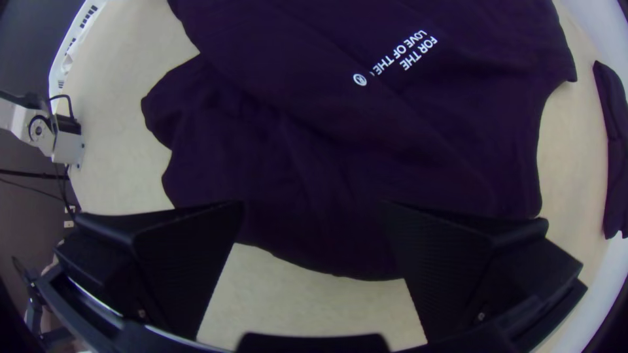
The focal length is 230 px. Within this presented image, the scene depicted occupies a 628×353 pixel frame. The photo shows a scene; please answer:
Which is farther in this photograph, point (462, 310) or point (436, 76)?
point (436, 76)

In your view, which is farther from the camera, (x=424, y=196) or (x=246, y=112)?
(x=246, y=112)

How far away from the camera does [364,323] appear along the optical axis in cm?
14.3

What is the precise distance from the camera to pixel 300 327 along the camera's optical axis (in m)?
0.150

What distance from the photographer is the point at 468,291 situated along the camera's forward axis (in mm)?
43

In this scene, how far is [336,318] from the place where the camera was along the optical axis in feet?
0.482

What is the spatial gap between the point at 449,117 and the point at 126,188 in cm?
31.8

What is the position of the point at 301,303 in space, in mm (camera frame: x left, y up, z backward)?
(10, -126, -152)

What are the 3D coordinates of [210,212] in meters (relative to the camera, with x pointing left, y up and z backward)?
(0.038, -0.023, -0.074)

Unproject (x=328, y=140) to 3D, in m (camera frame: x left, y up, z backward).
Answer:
(-0.008, 0.005, -0.134)

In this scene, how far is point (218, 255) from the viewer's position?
0.079 meters

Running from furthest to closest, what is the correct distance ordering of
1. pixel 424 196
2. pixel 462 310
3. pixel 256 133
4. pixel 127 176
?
pixel 127 176, pixel 256 133, pixel 424 196, pixel 462 310

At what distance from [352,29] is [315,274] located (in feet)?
0.619

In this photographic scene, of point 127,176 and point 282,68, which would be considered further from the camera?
point 127,176

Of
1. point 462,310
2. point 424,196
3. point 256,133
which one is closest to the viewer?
point 462,310

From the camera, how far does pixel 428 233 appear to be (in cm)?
6.7

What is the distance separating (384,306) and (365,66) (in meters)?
0.185

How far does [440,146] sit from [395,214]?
0.063 meters

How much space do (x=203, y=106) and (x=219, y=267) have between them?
111 millimetres

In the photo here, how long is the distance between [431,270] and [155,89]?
23.1 cm

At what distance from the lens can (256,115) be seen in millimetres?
144

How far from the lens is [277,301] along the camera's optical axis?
0.155 metres

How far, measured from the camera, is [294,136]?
13.4cm
